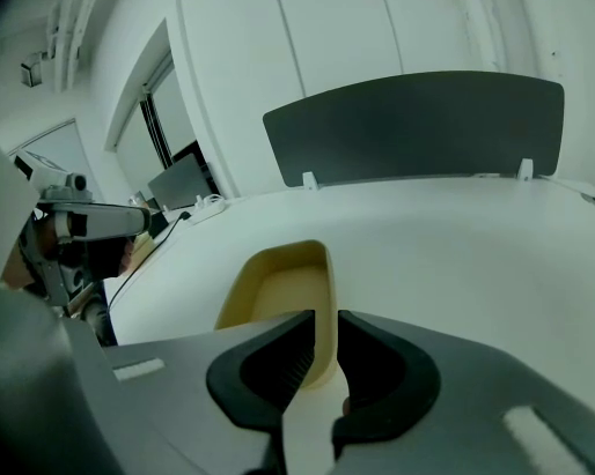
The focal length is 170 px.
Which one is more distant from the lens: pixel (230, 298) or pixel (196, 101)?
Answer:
Pixel (196, 101).
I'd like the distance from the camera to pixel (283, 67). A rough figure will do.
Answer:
~419 millimetres.
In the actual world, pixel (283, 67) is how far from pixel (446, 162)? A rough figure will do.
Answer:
~560 millimetres.
